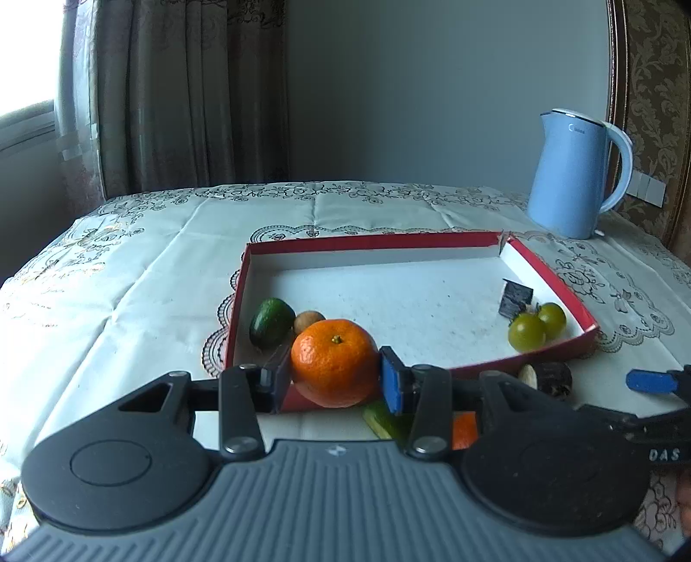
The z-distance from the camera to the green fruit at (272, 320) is 24 cm.
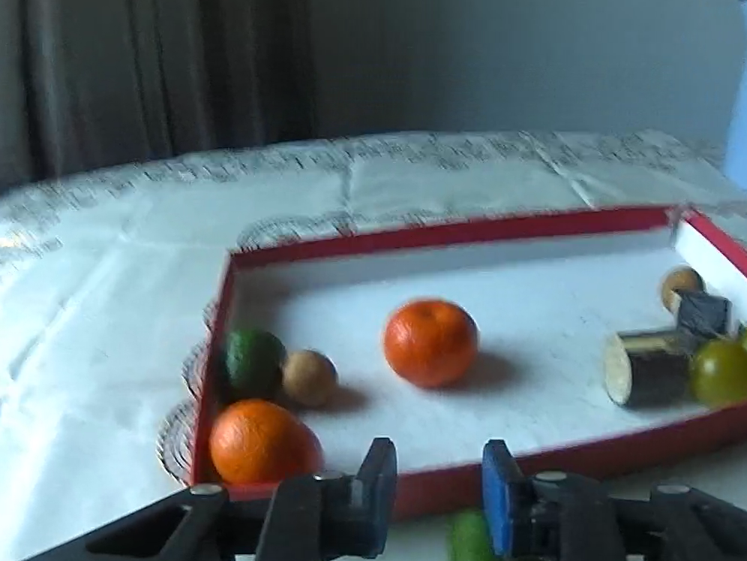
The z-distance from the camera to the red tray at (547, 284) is 35 cm.
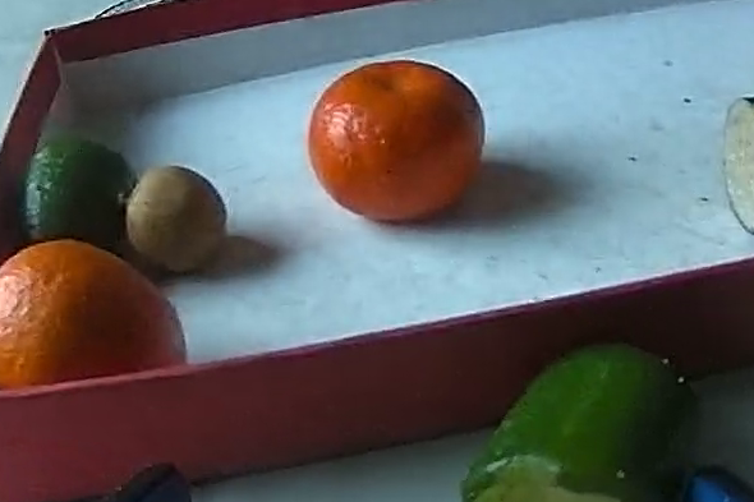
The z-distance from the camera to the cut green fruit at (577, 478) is 14 cm.
